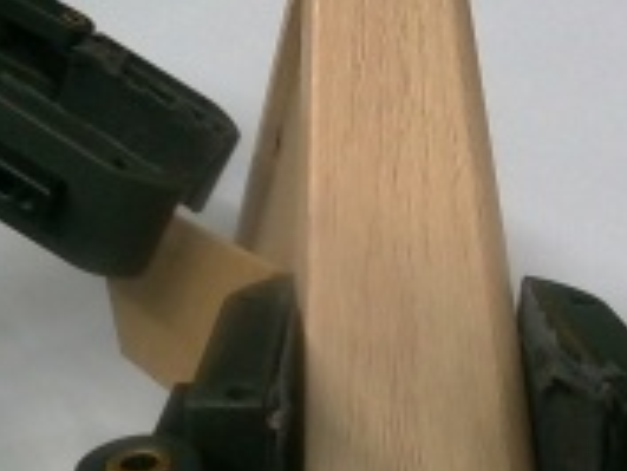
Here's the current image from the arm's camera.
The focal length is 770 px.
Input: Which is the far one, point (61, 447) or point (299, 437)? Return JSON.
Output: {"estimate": "point (61, 447)"}
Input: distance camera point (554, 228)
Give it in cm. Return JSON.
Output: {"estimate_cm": 26.4}
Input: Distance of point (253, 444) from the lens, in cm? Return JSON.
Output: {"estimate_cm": 6.5}
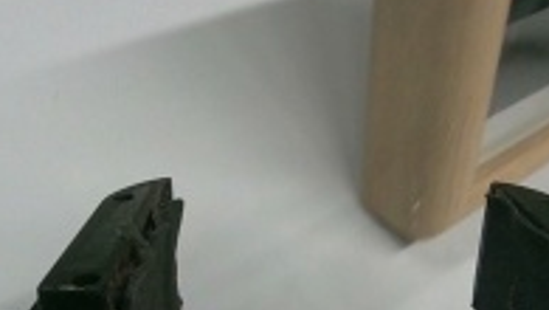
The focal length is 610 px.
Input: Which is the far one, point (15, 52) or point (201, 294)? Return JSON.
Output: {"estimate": "point (15, 52)"}
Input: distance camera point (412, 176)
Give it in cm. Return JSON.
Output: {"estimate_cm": 16.9}
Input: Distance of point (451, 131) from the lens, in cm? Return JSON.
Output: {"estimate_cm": 16.1}
